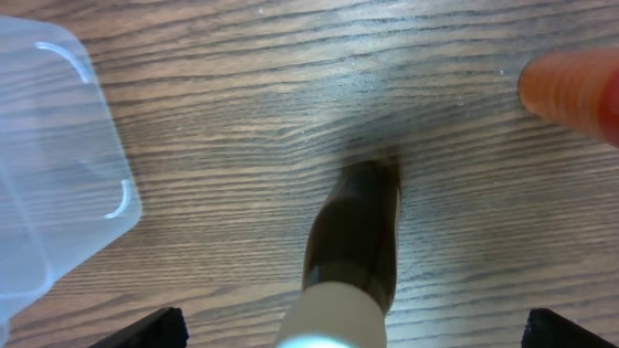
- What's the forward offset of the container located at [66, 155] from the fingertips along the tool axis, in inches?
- Around 4.9 in forward.
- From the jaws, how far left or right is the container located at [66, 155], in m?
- Roughly 0.164 m to the left.
